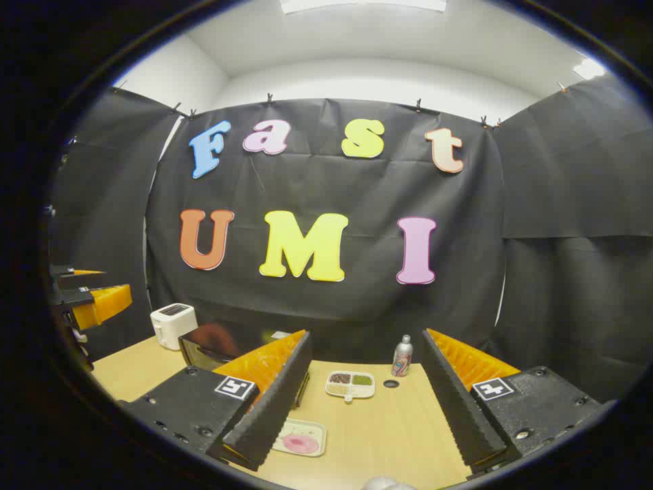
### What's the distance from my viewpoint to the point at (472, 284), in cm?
Approximately 72.1 cm.

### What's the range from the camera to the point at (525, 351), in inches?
Approximately 17.3 in.

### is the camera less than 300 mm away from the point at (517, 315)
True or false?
False.

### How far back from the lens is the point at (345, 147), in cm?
Approximately 85.6 cm.

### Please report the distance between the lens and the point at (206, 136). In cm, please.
Approximately 83.6 cm.

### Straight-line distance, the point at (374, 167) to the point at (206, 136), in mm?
Approximately 865 mm.

